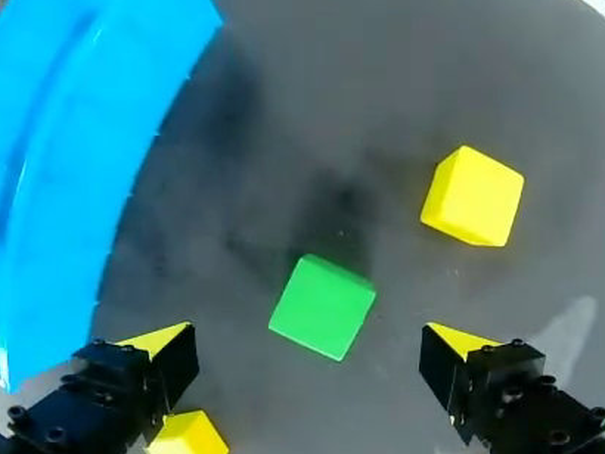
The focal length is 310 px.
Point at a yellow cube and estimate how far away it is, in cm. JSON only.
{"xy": [188, 447], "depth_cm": 10.8}
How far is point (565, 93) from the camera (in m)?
0.123
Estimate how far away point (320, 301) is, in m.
0.103
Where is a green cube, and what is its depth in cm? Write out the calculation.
Position in the image: (323, 305)
Edges: (285, 289), (362, 326)
Size in pixels = √((362 − 285)² + (326 − 289)²) = 85 px
Actual size ≈ 2.9 cm
Distance from the camera = focal length × actual size / size in pixels = 310 × 2.9 / 85 = 10.6 cm
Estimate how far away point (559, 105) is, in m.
0.124
